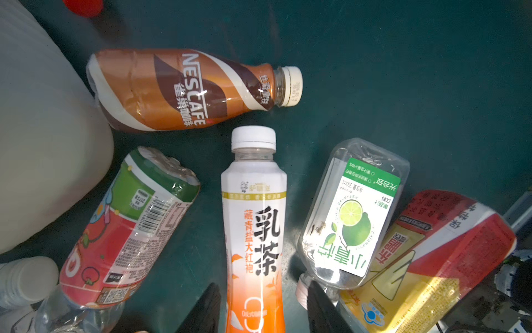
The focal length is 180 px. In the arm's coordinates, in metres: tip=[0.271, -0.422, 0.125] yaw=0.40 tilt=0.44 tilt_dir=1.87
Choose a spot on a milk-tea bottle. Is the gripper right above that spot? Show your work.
Milk-tea bottle: pixel (253, 230)
Spot straight below the gripper: (257, 258)
Offset right in the image: about -0.003 m
Offset up in the image: about 0.019 m
Image right, in the arm's axes = (cos(yaw), sin(yaw)) = (cos(0.40), sin(0.40)) = (0.921, 0.389)
Image up, in the arm's axes = (-sin(yaw), cos(yaw)) = (-0.389, 0.921)
Move = offset right * image right + offset up * image up = -0.003 * (0.921, 0.389) + 0.019 * (-0.389, 0.921) = (-0.010, 0.016) m
Goal = tip + move = (0.271, -0.422) + (-0.010, 0.016) = (0.261, -0.406) m
Distance to move = sqrt((-0.010)^2 + 0.016^2) = 0.019 m
Lined up (within 0.02 m)? 0.019 < 0.02, so yes
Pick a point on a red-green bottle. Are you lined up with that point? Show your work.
Red-green bottle: pixel (129, 230)
Spot straight below the gripper: (257, 258)
Offset right in the image: about -0.096 m
Offset up in the image: about 0.017 m
Image right, in the arm's axes = (cos(yaw), sin(yaw)) = (cos(0.40), sin(0.40)) = (0.921, 0.389)
Image up, in the arm's axes = (-sin(yaw), cos(yaw)) = (-0.389, 0.921)
Move = offset right * image right + offset up * image up = -0.096 * (0.921, 0.389) + 0.017 * (-0.389, 0.921) = (-0.095, -0.022) m
Goal = tip + move = (0.271, -0.422) + (-0.095, -0.022) = (0.176, -0.444) m
Distance to move = sqrt((-0.095)^2 + (-0.022)^2) = 0.098 m
Lined up (within 0.02 m)? 0.098 >= 0.02, so no
